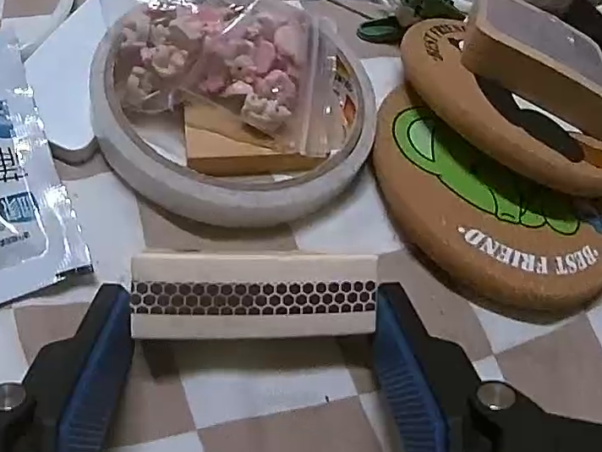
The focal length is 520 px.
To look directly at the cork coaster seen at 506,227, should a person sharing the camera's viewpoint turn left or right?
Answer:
right
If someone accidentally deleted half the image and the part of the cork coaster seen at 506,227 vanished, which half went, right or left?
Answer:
right
